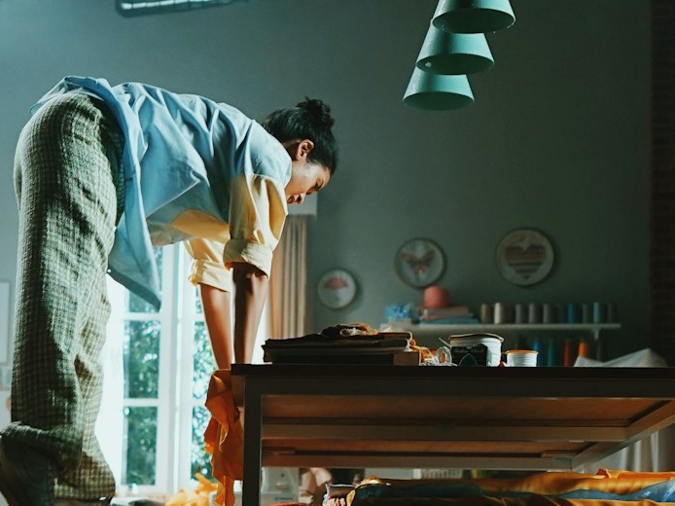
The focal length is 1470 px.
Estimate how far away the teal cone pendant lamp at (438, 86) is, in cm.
496.5
